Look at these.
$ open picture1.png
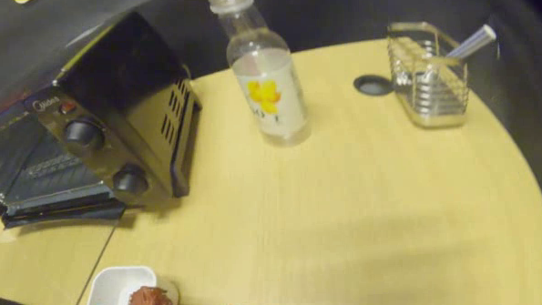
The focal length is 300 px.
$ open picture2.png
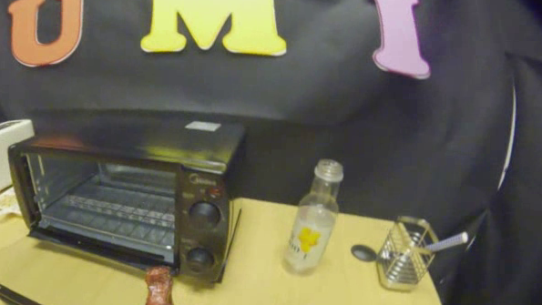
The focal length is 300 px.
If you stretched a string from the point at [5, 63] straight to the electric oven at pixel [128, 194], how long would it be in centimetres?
70 centimetres
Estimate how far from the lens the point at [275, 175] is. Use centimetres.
76 centimetres
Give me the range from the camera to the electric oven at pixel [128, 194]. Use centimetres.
51 centimetres
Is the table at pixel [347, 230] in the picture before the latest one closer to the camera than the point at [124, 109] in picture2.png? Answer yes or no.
yes
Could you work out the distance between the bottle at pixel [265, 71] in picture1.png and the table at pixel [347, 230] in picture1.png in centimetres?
18 centimetres
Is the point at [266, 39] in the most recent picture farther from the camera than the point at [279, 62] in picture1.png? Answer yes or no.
yes
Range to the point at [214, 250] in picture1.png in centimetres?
26 centimetres
